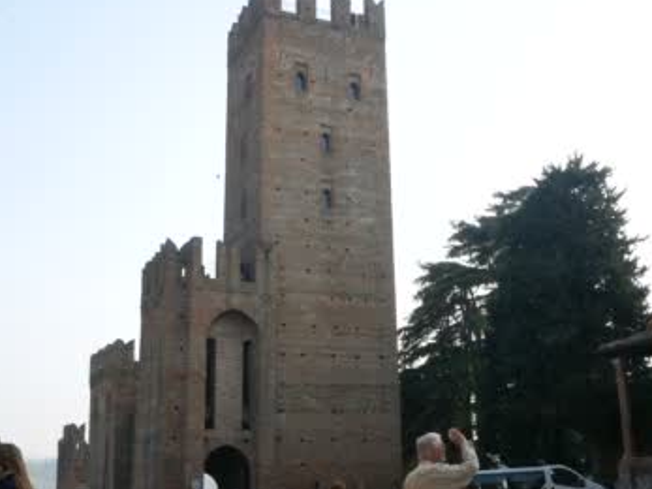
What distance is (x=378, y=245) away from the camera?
4210 centimetres

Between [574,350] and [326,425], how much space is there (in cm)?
1073

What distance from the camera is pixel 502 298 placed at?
35.9 meters

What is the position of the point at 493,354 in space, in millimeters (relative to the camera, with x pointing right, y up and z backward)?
(6422, -4218, -35963)

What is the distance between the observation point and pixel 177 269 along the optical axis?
128 feet

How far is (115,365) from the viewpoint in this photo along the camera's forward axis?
46214 millimetres

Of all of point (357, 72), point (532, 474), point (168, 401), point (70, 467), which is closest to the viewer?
point (532, 474)

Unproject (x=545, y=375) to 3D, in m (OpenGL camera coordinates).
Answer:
(8.04, -4.77, -34.19)

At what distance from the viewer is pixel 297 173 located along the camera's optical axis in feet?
137

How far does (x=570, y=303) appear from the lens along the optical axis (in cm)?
3471

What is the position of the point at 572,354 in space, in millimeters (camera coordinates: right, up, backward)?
(9017, -4024, -34256)

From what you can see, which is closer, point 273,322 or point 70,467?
point 273,322

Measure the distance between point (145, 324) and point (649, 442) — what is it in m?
21.6

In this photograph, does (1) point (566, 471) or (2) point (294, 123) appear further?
(2) point (294, 123)

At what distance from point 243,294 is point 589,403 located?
14.6m

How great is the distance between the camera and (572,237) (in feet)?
119

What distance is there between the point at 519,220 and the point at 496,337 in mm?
4833

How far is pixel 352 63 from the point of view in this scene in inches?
1758

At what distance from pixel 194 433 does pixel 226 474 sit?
4776 millimetres

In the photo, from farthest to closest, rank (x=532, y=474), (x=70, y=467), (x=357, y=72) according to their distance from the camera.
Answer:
1. (x=70, y=467)
2. (x=357, y=72)
3. (x=532, y=474)

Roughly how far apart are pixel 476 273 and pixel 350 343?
6.43 m

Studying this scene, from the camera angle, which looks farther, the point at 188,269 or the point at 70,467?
the point at 70,467

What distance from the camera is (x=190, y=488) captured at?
119 feet
